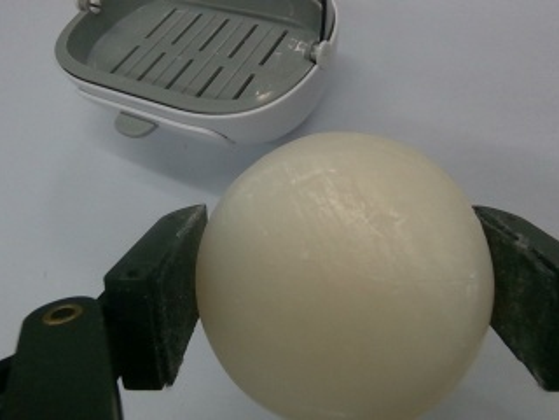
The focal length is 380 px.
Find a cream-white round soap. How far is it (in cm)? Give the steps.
Pixel: (345, 266)
Edge pixels: (198, 276), (491, 276)
Span in the image = 491 − 198 = 293 px
Actual span ≈ 6.3 cm
Depth = focal length × actual span ÷ span in the image = 380 × 6.3 ÷ 293 = 8.2 cm
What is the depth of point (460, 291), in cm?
7.5
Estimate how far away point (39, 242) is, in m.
0.209
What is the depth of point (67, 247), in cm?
20.3
